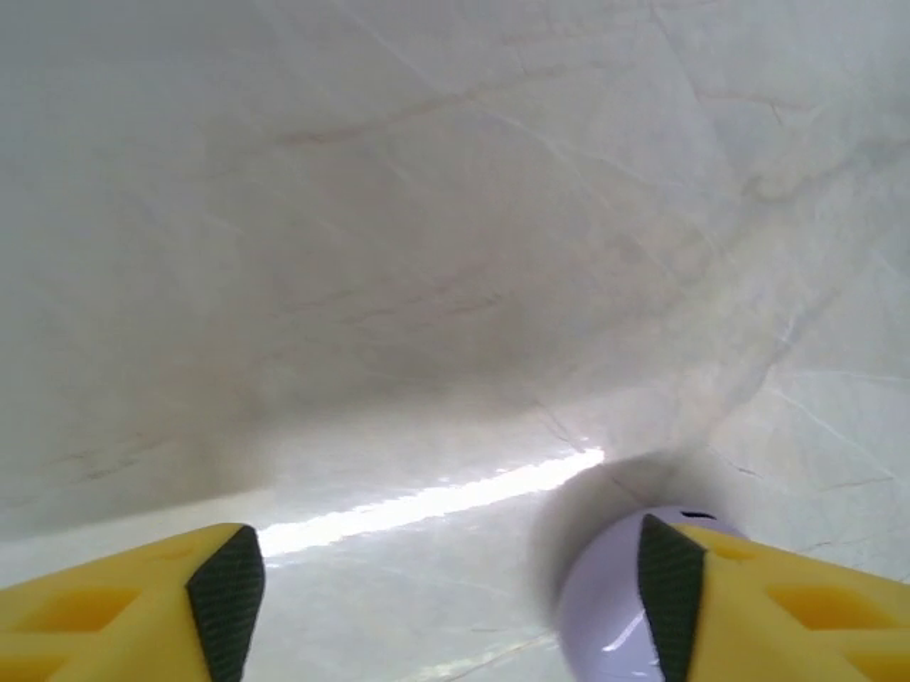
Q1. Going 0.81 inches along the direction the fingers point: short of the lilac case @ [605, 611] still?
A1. No.

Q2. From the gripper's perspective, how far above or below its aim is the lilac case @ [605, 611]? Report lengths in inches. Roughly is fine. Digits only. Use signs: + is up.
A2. -1

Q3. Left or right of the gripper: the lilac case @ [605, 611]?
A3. right

